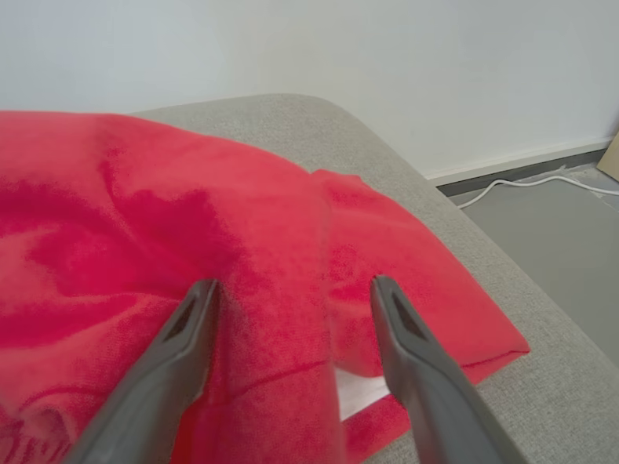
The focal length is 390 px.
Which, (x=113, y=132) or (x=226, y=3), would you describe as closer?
(x=113, y=132)

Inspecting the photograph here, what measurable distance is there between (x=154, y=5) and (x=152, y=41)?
0.039 meters

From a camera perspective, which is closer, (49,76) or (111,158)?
(111,158)

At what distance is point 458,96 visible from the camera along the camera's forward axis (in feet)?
2.308

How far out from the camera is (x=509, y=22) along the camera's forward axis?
64.0cm

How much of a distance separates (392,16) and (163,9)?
1.016 feet

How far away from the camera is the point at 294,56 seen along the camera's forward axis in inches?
21.20

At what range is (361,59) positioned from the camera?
0.579m

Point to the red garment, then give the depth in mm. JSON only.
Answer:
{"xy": [41, 226], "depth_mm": 123}

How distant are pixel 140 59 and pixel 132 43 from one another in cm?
1.9

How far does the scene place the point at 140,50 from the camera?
460 mm

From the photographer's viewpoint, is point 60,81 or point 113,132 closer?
point 113,132

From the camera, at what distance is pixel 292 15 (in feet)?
1.645

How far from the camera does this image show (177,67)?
0.489 meters

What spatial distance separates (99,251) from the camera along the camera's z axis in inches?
4.88

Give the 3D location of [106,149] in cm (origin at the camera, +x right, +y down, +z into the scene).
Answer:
(-7.6, -3.1, 14.3)

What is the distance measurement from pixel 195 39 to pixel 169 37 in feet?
0.103

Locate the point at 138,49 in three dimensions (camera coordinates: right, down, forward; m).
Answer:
(-0.203, -0.217, 0.459)
